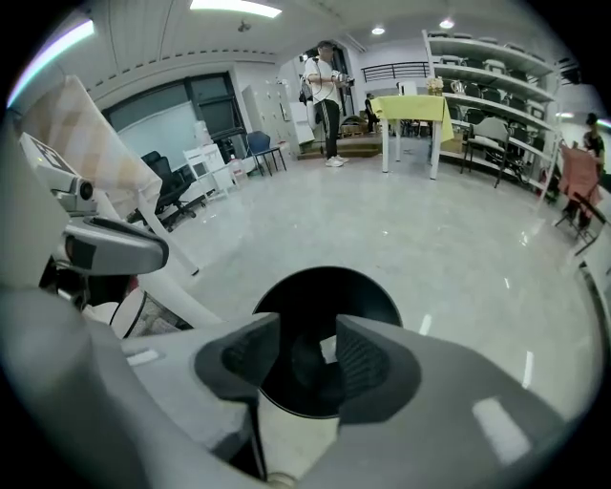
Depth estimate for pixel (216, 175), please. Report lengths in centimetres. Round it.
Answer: 223
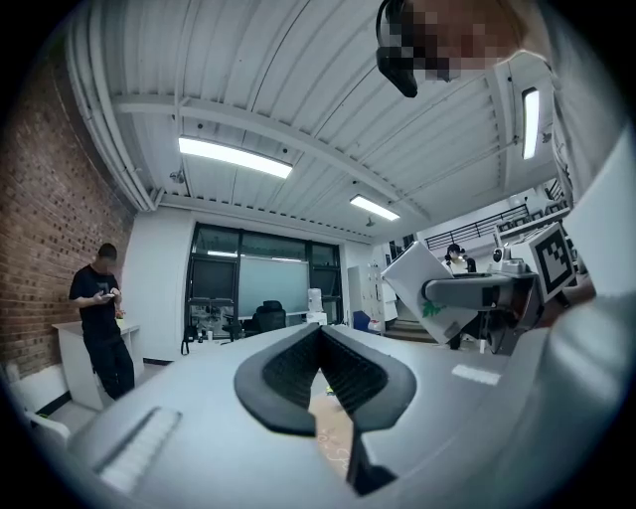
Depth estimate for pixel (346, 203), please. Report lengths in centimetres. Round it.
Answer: 287
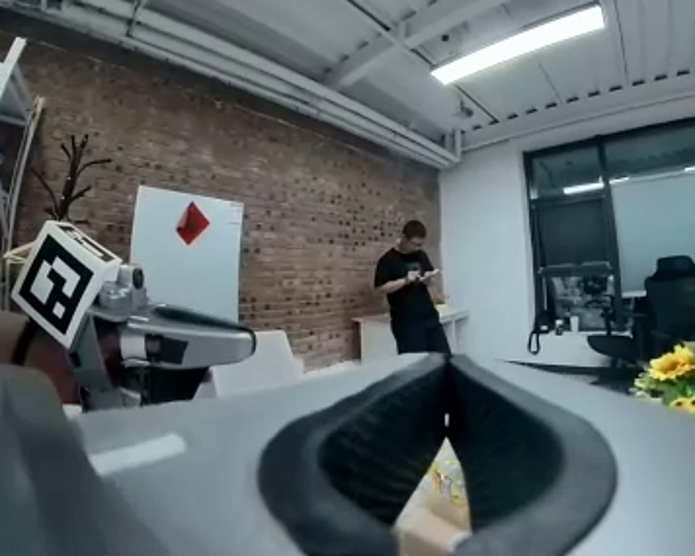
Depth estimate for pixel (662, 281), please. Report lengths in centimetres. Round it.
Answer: 143
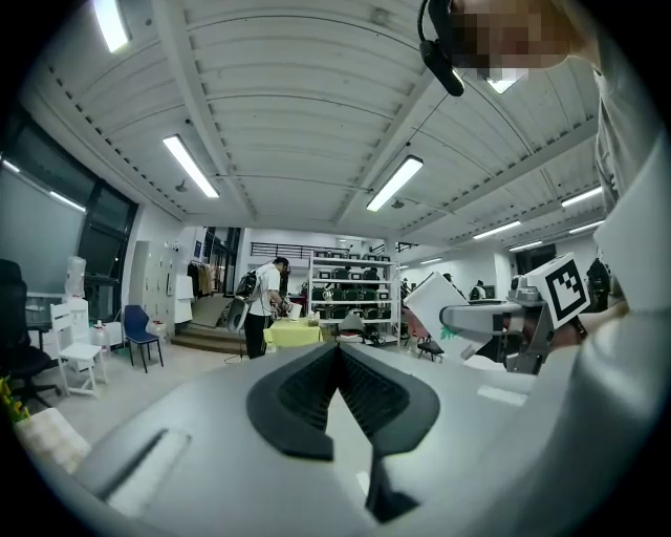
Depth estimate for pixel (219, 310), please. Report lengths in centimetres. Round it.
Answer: 338
